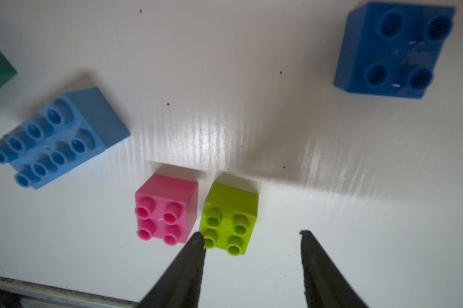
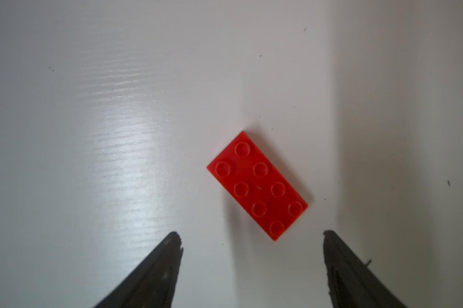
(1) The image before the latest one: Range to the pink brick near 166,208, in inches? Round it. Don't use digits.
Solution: Four inches.
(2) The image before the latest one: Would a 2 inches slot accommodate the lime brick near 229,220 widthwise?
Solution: Yes.
